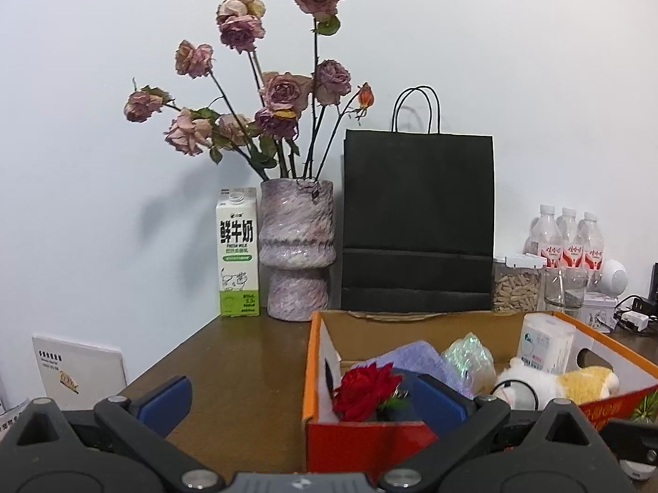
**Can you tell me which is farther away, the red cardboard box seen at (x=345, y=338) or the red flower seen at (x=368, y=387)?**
red cardboard box

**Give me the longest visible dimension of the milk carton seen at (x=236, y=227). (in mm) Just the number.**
235

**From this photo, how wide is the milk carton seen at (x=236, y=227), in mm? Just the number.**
72

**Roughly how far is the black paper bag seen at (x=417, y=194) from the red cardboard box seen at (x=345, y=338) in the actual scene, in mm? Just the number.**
277

